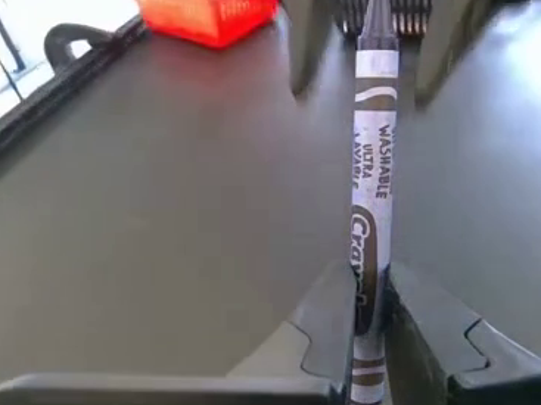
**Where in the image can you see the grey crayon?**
column 370, row 153

